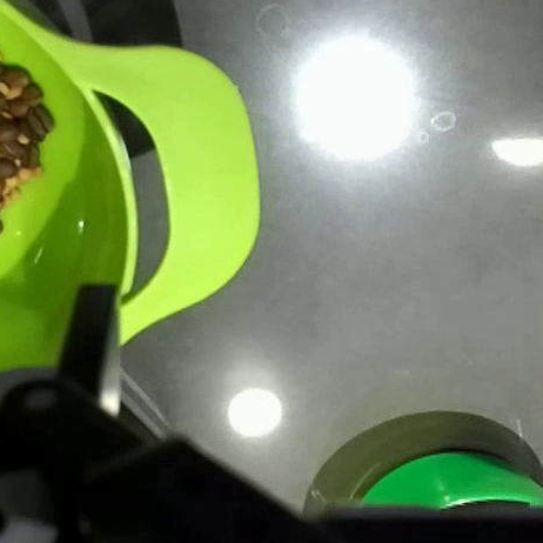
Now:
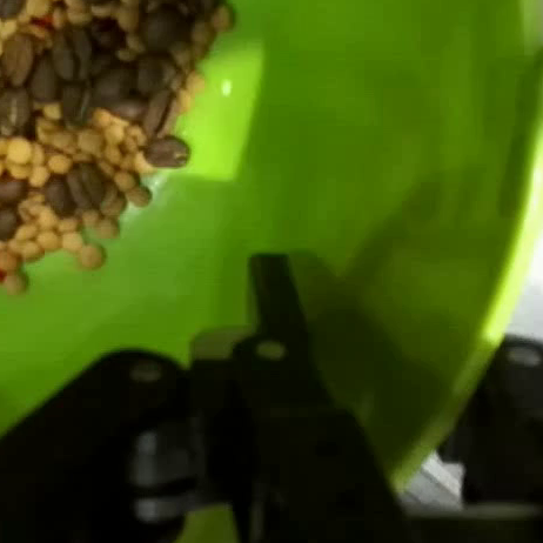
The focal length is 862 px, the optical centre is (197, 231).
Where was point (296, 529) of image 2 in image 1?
on the gripper
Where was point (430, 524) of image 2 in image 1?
on the gripper
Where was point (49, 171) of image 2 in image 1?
out of view
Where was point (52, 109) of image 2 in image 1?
out of view
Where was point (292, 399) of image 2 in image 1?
on the gripper
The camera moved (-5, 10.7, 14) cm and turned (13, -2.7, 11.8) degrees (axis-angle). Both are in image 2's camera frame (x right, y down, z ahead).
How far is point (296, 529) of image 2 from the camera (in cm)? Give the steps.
Match in image 1: it moves with the camera, so can't triangulate
Depth ≈ 8.4 cm
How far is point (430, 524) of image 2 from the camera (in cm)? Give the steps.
Match in image 1: it moves with the camera, so can't triangulate
Depth ≈ 9.4 cm
